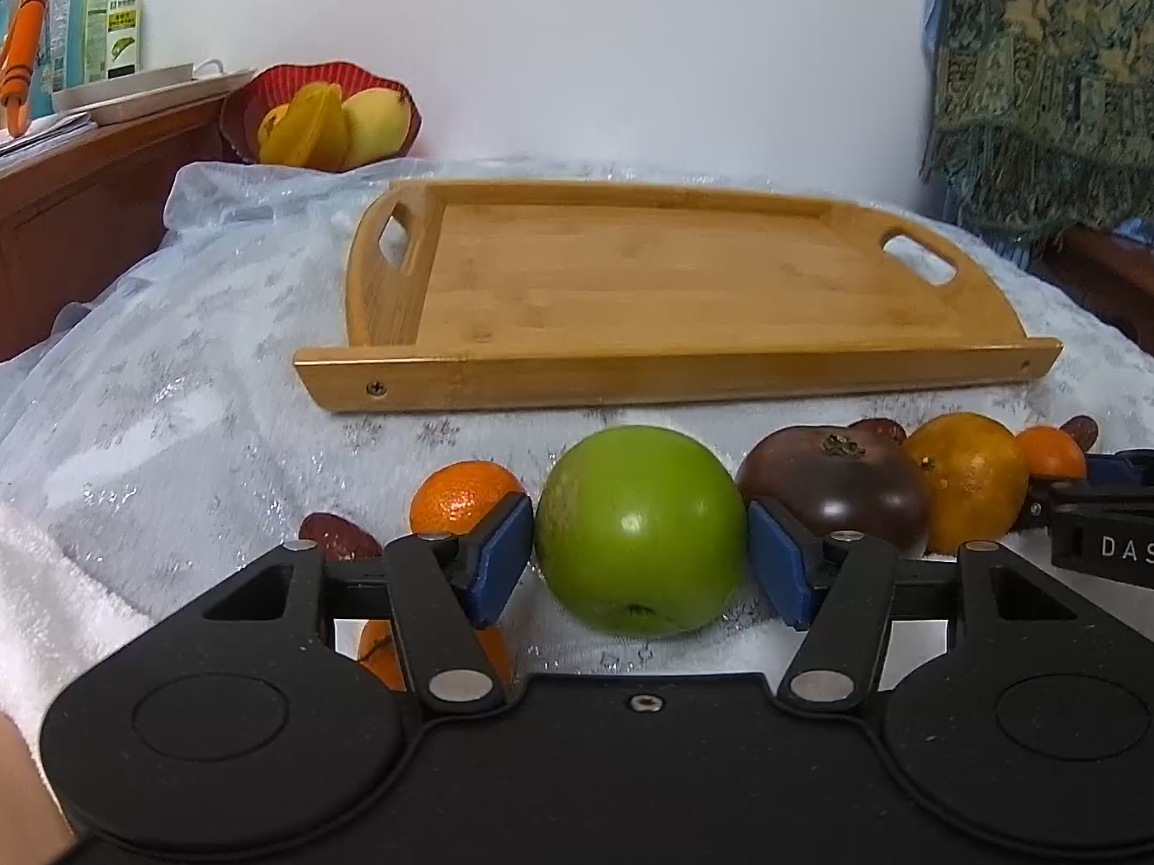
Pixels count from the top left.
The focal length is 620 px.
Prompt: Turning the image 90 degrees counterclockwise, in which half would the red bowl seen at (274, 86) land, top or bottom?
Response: Bottom.

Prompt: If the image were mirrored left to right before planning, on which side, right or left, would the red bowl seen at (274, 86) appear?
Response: Right.

